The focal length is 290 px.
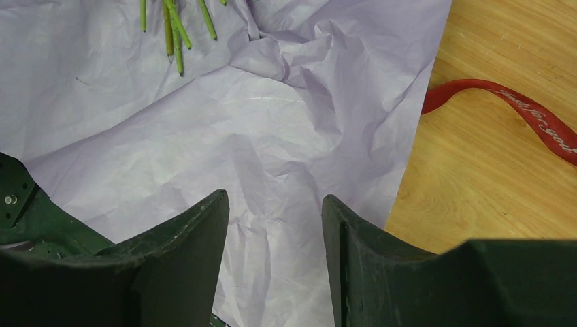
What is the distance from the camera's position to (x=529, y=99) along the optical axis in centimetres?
20.0

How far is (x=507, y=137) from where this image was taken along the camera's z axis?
0.225 meters

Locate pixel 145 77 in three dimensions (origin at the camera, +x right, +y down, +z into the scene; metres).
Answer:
(-0.141, -0.085, 0.293)

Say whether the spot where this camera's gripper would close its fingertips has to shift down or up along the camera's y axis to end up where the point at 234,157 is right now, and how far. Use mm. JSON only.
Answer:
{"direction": "up", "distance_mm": 21}

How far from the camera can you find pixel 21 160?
318 mm

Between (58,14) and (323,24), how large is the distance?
295mm

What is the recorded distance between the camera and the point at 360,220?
102 mm

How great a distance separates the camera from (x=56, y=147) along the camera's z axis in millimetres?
315

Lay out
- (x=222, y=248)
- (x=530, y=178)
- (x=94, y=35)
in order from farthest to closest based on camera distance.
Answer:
(x=94, y=35) → (x=530, y=178) → (x=222, y=248)

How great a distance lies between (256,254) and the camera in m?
0.200

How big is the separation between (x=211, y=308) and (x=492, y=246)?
0.359 feet

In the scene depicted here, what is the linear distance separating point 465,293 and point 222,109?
220mm

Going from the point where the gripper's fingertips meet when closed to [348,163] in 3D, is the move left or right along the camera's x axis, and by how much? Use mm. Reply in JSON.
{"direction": "right", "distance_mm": 47}

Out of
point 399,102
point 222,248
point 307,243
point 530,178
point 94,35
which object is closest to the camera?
point 222,248

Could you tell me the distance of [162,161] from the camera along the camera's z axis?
0.238m

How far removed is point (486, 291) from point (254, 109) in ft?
0.693

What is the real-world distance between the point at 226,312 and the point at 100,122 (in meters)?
0.238

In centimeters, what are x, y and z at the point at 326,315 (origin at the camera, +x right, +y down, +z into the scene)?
(2.6, 9.7, 18.4)

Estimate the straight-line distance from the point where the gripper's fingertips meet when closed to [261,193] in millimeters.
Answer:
66

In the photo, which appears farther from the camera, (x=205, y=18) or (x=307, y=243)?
(x=205, y=18)

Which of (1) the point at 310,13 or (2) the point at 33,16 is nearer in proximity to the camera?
(1) the point at 310,13

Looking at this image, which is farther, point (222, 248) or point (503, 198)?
point (503, 198)

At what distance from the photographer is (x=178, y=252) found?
0.266 feet

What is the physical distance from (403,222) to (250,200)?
0.129 meters

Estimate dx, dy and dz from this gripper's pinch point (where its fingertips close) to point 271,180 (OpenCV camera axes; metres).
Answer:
(-0.004, -0.004, 0.066)

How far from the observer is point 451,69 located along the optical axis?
0.234 metres

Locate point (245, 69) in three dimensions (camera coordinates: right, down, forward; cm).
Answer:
(-3.3, -7.6, 24.0)
